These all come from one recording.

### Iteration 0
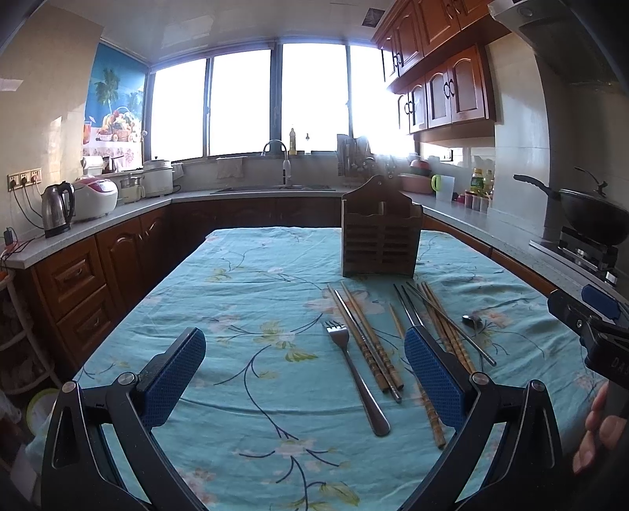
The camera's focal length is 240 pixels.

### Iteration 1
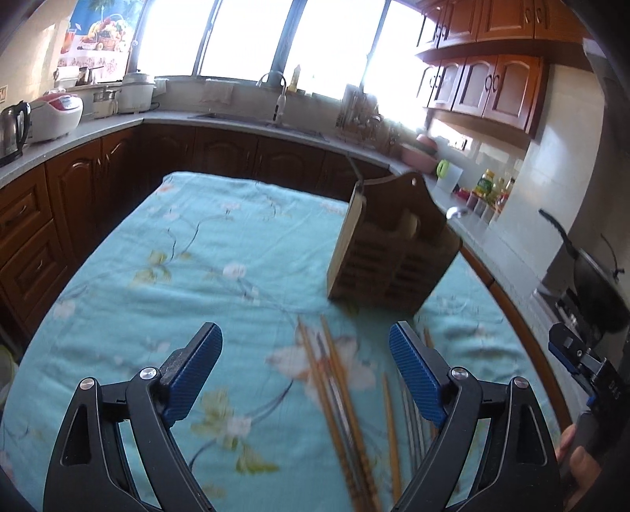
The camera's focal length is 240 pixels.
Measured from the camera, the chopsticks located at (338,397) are 20 cm away.
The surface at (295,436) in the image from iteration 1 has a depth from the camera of 16 cm.
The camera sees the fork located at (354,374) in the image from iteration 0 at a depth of 22 cm.
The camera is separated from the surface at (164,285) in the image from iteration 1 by 26 cm.
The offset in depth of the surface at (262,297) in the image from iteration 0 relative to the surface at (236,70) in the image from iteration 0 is -134 cm.
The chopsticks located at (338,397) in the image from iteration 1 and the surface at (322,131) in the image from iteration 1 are 171 cm apart.
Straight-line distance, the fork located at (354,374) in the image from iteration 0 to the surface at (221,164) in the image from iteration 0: 197 cm.
